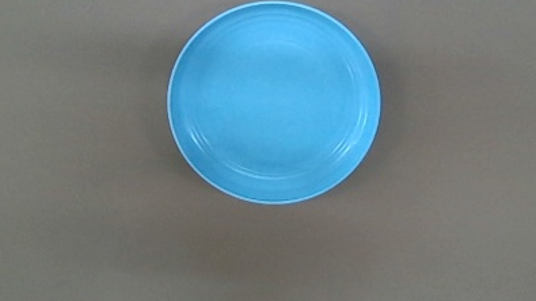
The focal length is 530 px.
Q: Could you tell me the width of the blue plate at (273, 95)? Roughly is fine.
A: roughly 20 centimetres
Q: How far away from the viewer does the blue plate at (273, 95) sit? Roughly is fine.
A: Estimated at 51 centimetres.
